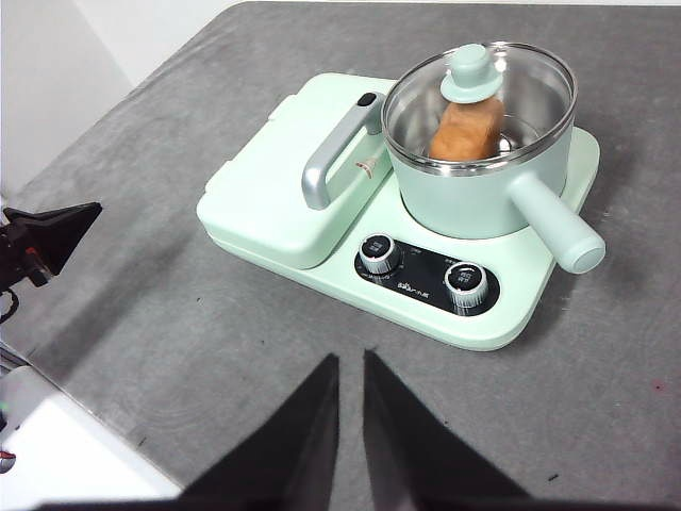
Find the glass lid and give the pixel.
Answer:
[532,89]

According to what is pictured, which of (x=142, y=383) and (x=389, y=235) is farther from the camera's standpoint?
(x=142, y=383)

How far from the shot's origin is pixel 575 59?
24.09 inches

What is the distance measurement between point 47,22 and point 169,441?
1.38 m

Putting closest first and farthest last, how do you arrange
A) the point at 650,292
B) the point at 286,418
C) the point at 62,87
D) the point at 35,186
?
1. the point at 286,418
2. the point at 650,292
3. the point at 35,186
4. the point at 62,87

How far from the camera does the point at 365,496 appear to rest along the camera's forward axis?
37.5cm

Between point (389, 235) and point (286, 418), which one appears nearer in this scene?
point (286, 418)

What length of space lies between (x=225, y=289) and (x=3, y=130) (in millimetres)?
1214

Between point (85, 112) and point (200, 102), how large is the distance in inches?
35.78

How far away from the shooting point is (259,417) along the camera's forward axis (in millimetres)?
440

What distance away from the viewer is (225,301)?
0.54 metres

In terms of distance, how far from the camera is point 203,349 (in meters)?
0.50

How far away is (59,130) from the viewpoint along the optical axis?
4.783ft

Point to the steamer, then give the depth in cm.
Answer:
[468,203], 38.6 cm

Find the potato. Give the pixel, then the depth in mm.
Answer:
(465, 130), 394 mm

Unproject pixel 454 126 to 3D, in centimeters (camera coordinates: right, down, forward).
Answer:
(8.8, -10.6, 39.9)

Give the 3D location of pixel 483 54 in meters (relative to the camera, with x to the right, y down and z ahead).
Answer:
(0.100, -0.148, 0.359)

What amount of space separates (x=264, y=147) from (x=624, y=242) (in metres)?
0.38

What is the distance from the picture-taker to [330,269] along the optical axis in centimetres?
44.9

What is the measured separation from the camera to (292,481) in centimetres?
7.0
